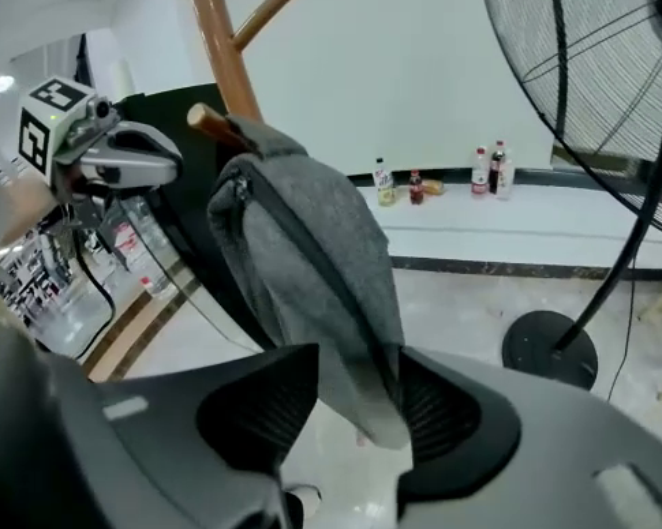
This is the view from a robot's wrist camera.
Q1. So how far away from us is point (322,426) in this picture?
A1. roughly 27.0 inches

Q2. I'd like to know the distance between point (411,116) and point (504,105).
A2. roughly 16.2 inches

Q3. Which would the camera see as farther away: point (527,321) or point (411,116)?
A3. point (411,116)

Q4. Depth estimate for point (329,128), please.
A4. roughly 37.7 inches

